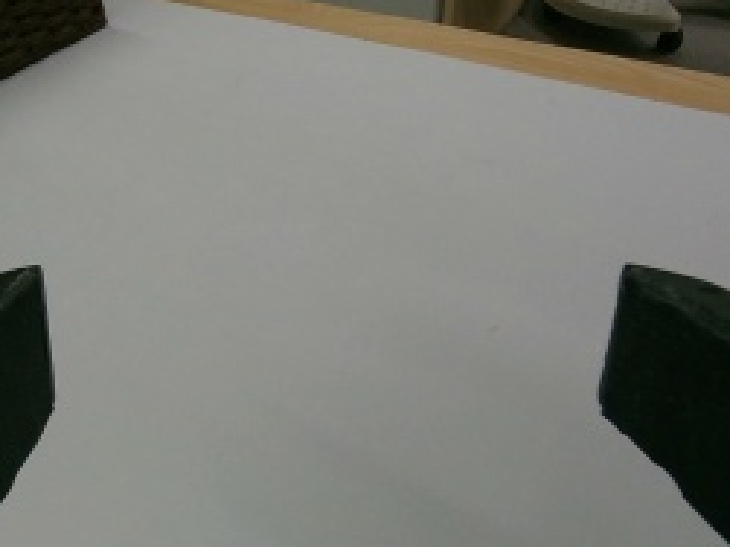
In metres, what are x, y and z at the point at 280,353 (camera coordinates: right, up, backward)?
(-0.035, -0.033, -0.259)

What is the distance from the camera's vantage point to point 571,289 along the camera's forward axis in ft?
0.948

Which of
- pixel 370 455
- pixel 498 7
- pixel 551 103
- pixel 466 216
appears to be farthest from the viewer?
pixel 498 7

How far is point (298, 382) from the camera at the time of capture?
249 mm

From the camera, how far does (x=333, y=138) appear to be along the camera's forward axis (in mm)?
378

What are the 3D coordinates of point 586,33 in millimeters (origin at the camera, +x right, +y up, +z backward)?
(593, 657, -1807)

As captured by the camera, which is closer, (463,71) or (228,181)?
(228,181)

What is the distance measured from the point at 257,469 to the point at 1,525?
8.9cm

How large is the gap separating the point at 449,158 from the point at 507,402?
16.2 cm

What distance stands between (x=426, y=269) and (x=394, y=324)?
3.8 centimetres

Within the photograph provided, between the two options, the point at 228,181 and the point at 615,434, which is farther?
the point at 228,181

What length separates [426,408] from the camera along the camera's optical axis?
0.242 meters

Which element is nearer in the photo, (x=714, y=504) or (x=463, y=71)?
(x=714, y=504)

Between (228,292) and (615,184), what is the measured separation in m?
0.205

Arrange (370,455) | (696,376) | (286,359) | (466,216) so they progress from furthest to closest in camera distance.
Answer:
(466,216) > (286,359) > (370,455) > (696,376)

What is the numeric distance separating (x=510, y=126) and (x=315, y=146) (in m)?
0.115

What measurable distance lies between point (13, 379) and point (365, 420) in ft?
0.562

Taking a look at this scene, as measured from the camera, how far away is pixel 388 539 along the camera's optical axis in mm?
205

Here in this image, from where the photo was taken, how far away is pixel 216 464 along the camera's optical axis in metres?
0.222

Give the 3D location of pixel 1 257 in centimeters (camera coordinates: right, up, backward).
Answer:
(-18.5, 0.8, -29.8)

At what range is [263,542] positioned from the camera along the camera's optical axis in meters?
0.202

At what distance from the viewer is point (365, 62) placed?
1.473 ft

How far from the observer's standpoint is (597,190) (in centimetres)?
34.1
